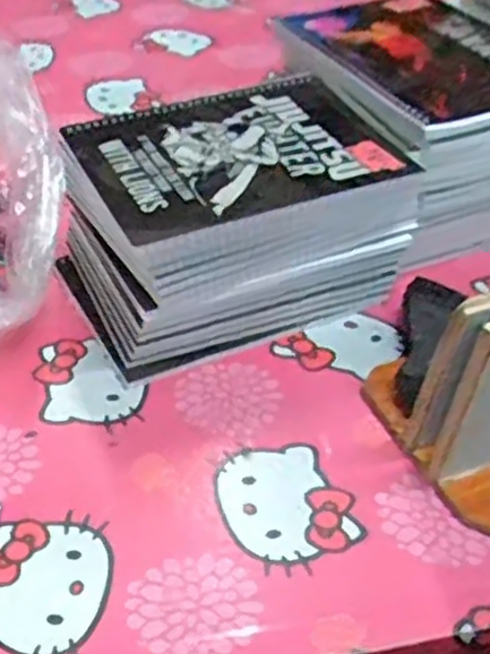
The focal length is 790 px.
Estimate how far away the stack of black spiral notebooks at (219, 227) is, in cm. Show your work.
Endpoints: (61, 269), (420, 168)
Real size ~ 26.0 cm
Size in pixels = sqrt((420 - 61)**2 + (269 - 168)**2) = 373 px
Distance = focal length * real size / size in pixels = 790 * 26.0 / 373 = 55.1 cm
